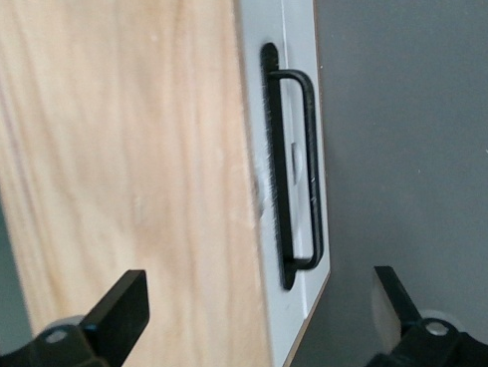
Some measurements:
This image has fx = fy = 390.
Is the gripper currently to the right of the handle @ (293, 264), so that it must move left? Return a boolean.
false
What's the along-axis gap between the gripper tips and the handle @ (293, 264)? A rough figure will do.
The handle @ (293, 264) is 0.16 m ahead.
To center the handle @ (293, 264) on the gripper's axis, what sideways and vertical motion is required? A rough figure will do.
It's 0.02 m to the right and 0.05 m down in the gripper's frame.
